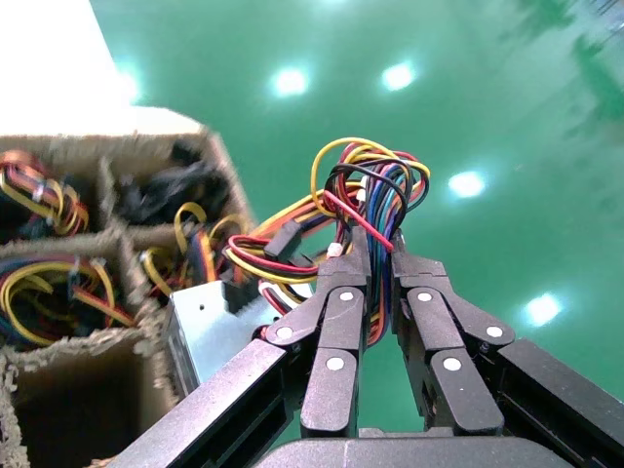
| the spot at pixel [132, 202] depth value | 14.4 in |
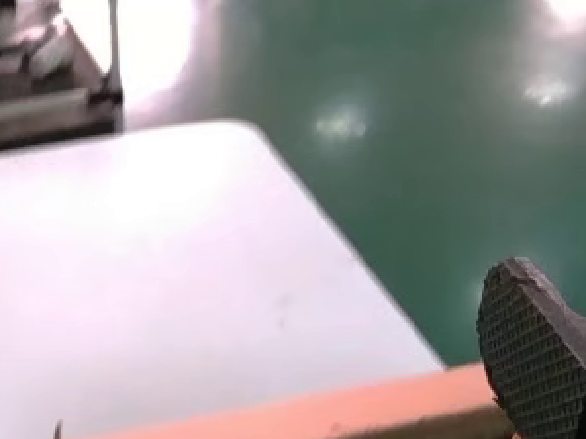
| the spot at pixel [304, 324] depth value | 34.8 in |
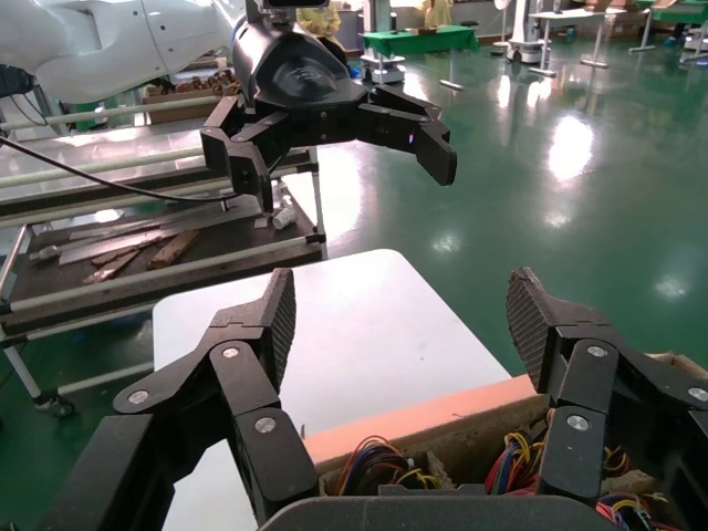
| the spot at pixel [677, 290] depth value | 88.3 in |
